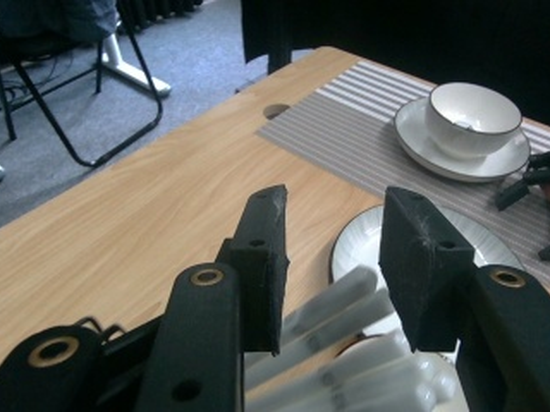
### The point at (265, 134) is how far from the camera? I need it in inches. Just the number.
20.6

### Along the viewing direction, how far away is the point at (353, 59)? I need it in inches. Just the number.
27.2

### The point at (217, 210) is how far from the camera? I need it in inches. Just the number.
16.8

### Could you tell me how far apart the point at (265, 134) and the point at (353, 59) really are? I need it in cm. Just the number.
29.1

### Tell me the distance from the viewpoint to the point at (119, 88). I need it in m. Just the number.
1.776

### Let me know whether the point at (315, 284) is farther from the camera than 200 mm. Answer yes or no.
yes

